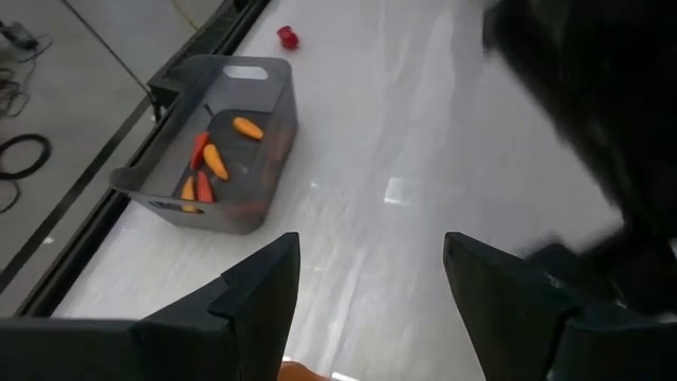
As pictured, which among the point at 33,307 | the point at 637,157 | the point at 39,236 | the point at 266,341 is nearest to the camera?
the point at 266,341

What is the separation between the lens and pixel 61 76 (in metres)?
2.126

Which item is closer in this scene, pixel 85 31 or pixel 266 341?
pixel 266 341

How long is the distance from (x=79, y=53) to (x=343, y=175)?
8.826 ft

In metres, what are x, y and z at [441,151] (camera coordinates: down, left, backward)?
(-0.049, -0.116, -0.398)

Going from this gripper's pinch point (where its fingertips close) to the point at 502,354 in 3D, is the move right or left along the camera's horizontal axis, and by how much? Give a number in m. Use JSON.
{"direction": "right", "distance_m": 0.027}

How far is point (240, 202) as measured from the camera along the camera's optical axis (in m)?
0.307

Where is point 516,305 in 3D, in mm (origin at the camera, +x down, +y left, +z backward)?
(23, -36, -71)

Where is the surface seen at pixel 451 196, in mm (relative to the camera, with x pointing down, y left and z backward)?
(3, -117, -365)

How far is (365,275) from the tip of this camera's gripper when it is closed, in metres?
0.228

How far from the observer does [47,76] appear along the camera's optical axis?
7.027 ft

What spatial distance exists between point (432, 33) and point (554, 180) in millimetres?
289

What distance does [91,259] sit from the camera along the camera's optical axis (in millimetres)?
369

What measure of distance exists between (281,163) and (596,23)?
325mm

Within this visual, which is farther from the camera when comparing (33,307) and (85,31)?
(85,31)

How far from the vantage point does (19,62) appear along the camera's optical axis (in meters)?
2.251

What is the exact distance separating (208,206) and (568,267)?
265 mm

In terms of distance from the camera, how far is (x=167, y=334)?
0.140ft

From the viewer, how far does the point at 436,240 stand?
0.340m

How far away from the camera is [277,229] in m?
0.366

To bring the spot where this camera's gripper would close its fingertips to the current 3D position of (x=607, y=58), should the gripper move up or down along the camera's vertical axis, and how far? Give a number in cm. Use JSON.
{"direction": "up", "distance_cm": 6.4}

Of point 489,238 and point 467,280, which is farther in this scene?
point 489,238

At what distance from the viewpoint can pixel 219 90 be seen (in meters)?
0.442

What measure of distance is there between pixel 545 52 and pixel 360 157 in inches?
10.66

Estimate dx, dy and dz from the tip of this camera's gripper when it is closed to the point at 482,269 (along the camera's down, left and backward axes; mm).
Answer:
(-1, -25, 26)

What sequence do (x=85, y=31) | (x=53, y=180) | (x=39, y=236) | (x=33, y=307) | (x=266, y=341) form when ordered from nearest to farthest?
(x=266, y=341) < (x=33, y=307) < (x=39, y=236) < (x=53, y=180) < (x=85, y=31)

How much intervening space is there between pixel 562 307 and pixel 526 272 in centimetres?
1.5
